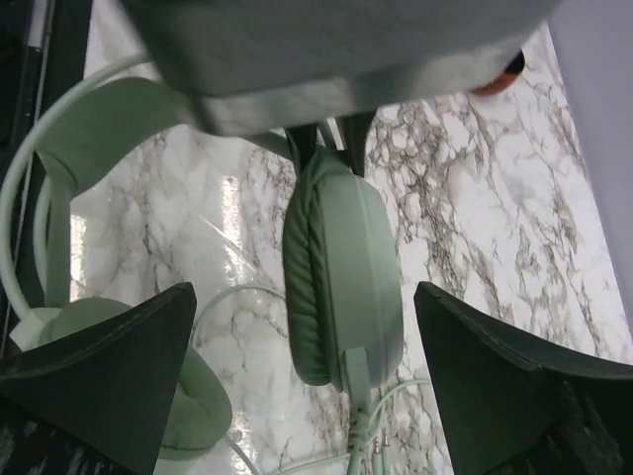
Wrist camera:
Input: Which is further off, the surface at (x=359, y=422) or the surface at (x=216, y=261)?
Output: The surface at (x=216, y=261)
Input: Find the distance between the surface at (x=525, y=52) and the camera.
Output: Approximately 64.3 centimeters
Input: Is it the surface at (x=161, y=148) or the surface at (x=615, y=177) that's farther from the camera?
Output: The surface at (x=615, y=177)
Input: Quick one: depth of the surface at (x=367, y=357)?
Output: Approximately 14.3 centimeters
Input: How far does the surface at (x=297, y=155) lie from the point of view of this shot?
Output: Approximately 16.3 centimeters
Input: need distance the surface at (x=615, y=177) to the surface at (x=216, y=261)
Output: Approximately 59.7 centimeters
